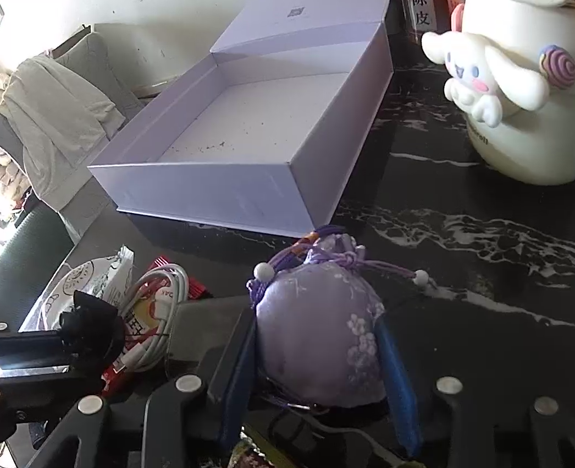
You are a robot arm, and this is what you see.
what is distance of the lilac drawstring pouch at x=319, y=334 to the camera
[mm] 111 mm
Give the depth of the black marble table at x=512, y=290 relative to the camera. [mm] 141 mm
Taking depth into account, what's the distance between the lilac drawstring pouch at x=319, y=334 and the black marble table at x=512, y=290? [mm] 106 mm
